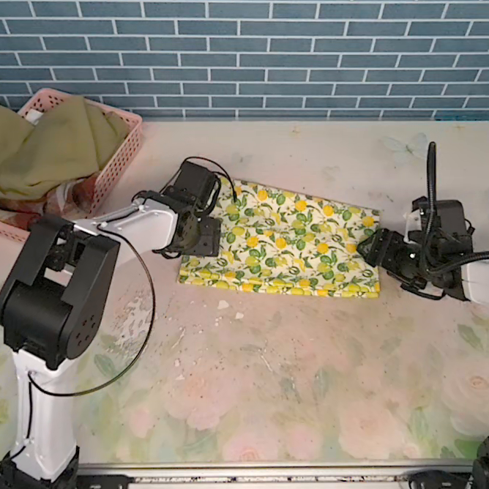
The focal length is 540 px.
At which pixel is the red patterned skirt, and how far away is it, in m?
(71, 199), 0.946 m
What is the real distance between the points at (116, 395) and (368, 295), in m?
0.458
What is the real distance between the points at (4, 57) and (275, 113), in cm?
60.9
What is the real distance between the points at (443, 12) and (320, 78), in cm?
27.8
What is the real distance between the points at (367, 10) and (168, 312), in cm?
68.8
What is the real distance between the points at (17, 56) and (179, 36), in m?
0.355
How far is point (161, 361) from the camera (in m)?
0.886
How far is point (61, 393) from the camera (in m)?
0.597
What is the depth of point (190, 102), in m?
1.246
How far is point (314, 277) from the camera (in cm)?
97.7
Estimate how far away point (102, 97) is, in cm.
124.1
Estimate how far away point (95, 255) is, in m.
0.545
